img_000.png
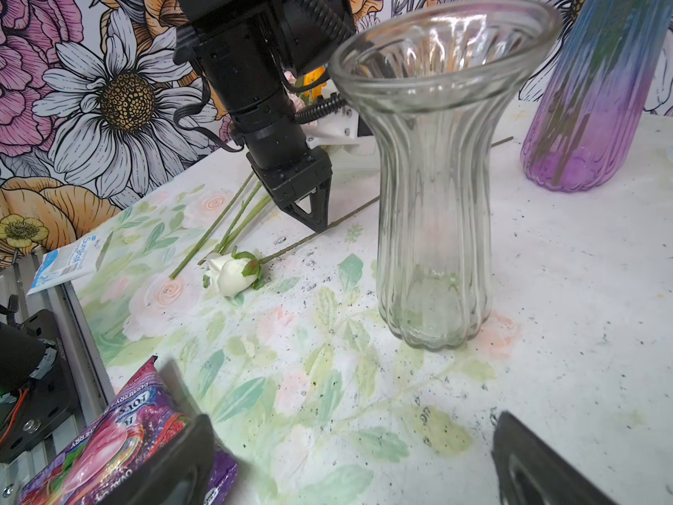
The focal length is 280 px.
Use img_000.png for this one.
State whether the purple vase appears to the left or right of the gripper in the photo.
right
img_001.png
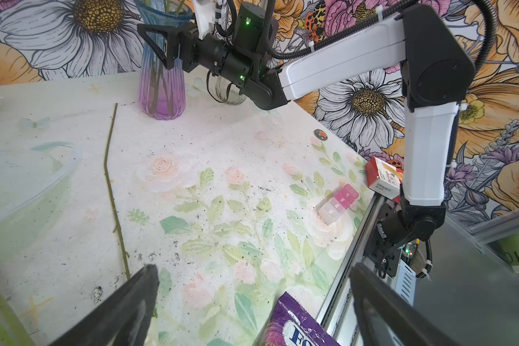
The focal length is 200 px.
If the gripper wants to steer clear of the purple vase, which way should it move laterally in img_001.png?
right
